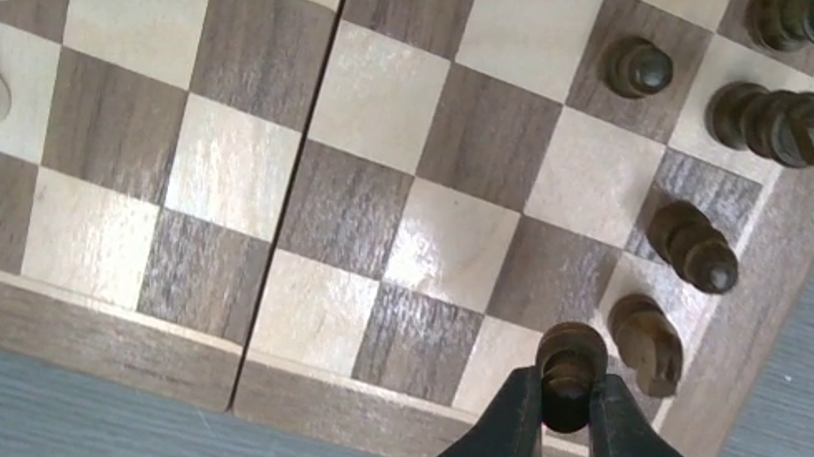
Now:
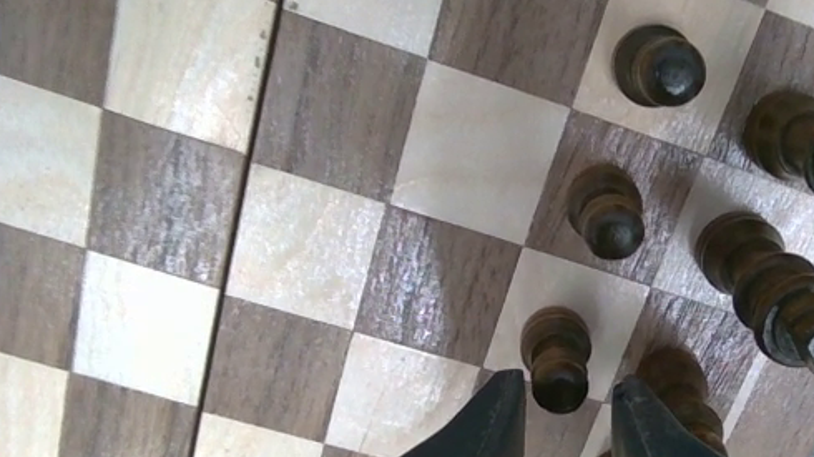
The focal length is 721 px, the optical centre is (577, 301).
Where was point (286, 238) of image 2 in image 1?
[363, 88]
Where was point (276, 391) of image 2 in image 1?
[343, 230]
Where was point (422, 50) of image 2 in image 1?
out of view
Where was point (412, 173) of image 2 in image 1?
[475, 36]
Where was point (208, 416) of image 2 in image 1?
[280, 252]
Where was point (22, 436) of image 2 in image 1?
[111, 267]
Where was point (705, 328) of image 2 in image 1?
[710, 185]
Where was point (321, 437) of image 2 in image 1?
[379, 275]
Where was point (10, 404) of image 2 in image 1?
[104, 236]
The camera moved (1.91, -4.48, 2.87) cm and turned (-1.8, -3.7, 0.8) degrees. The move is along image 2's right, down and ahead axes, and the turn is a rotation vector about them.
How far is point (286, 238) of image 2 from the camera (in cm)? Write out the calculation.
Same point in image 1: (363, 88)
Lens distortion: small
Without the rotation = (363, 88) rotated by (1.8, 3.7, -0.8) degrees = (408, 70)
Shift in y = 70 − 238 = -168 px
Pixels from centre = 70 − 301 = -231 px
Depth = (focal length × move down − pixels from centre × move ahead) / shift = (721 × (-4.48) − (-231) × 2.87) / (-168) = (-3230.08 − (-662.97)) / (-168) = -2567.11 / (-168) = 15.3 cm
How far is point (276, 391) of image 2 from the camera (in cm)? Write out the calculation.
Same point in image 1: (343, 230)
Lens distortion: small
Without the rotation = (343, 230) rotated by (1.8, 3.7, -0.8) degrees = (392, 211)
Shift in y = 211 − 391 = -180 px
Pixels from centre = 211 − 301 = -90 px
Depth = (focal length × move down − pixels from centre × move ahead) / shift = (721 × (-4.48) − (-90) × 2.87) / (-180) = (-3230.08 − (-258.3)) / (-180) = -2971.78 / (-180) = 16.5 cm
